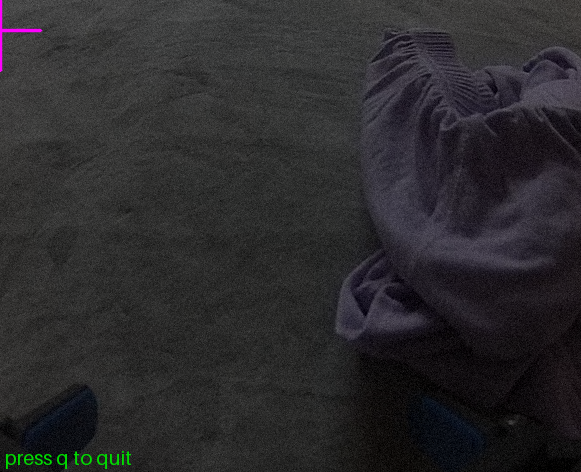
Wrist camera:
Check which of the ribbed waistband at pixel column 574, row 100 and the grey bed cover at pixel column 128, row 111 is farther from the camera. the grey bed cover
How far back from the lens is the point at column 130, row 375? 0.163 m
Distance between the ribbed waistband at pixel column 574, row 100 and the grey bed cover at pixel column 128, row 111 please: 0.217 m
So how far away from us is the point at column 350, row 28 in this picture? 0.294 m
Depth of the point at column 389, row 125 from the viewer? 0.205 m
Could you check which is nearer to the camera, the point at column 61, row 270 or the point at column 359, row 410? the point at column 359, row 410
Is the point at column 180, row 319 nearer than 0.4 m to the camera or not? yes
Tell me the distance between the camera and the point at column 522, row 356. 0.143 m
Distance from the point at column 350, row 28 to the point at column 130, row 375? 0.247 m
